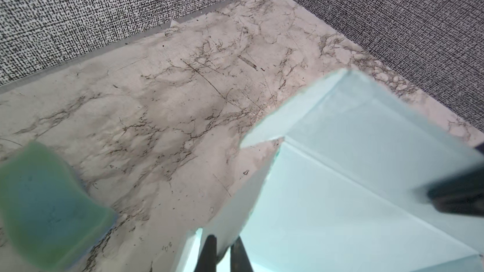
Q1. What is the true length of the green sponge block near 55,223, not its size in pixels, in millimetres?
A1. I'd guess 110 mm.

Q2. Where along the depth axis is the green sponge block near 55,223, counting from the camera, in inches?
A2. That's 7 in.

